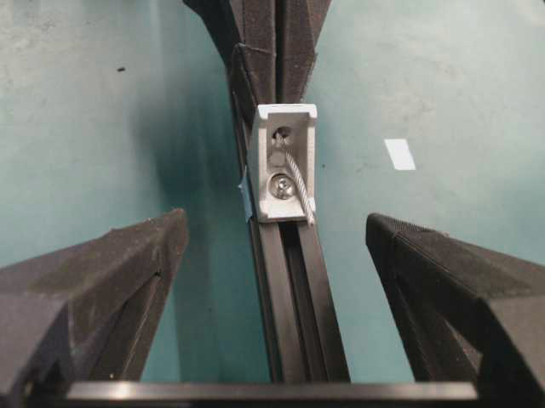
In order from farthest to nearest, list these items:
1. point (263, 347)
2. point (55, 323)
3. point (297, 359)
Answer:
point (263, 347)
point (297, 359)
point (55, 323)

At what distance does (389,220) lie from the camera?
0.151 metres

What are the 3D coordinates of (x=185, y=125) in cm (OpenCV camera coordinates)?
(-3.4, -3.3, 24.0)

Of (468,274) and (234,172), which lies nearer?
(468,274)

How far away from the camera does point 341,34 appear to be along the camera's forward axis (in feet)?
0.952

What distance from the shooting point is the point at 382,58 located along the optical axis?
0.932ft

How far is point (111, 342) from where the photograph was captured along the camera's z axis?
0.129 metres

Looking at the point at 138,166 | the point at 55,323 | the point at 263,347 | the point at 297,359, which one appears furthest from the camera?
the point at 138,166

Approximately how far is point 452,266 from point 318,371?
61 mm

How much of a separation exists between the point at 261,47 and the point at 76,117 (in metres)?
0.100

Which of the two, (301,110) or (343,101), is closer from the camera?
(301,110)

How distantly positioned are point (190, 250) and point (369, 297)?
2.80 inches

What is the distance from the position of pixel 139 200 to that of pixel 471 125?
0.540 feet

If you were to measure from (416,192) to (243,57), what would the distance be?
107 mm

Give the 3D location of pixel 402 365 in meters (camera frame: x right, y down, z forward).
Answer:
(0.050, 0.060, 0.196)

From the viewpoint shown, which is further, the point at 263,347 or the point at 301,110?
the point at 263,347

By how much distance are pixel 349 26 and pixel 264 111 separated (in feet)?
0.500

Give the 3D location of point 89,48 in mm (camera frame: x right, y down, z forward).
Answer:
(-82, -72, 257)

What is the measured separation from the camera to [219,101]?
0.250 meters

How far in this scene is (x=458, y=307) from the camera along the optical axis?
10.6 cm

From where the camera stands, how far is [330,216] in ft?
0.741

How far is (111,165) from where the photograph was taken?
223 mm

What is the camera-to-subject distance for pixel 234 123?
0.216 m
